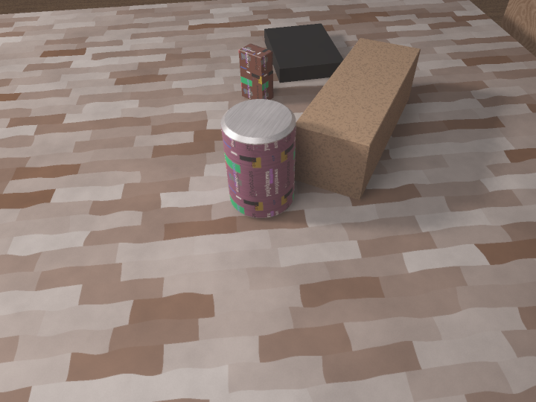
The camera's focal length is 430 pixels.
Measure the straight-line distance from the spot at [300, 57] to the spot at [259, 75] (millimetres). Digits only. 115
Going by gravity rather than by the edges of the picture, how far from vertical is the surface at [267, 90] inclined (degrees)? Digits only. 0
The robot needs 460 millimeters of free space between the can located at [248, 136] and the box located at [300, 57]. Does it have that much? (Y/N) N
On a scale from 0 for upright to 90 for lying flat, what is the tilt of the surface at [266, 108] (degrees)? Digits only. 90
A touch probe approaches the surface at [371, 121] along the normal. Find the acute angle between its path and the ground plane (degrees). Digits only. 90
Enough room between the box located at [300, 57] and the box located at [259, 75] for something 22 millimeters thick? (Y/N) Y
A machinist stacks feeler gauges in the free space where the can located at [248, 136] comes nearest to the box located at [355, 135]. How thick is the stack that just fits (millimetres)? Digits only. 9
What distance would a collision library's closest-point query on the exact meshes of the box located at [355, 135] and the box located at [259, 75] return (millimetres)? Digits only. 100
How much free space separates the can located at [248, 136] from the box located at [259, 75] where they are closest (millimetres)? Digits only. 155
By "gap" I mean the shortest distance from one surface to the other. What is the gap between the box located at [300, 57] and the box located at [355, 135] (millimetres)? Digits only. 37
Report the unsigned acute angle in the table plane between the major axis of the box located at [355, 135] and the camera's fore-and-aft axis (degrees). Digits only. 28
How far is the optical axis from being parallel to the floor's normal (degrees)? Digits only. 45
